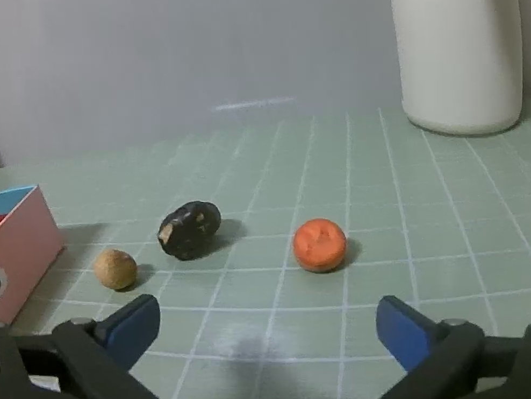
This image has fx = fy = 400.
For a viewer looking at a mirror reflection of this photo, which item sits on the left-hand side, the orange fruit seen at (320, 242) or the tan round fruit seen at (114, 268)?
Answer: the orange fruit
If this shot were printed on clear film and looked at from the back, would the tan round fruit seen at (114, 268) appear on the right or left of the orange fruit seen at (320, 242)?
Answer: right
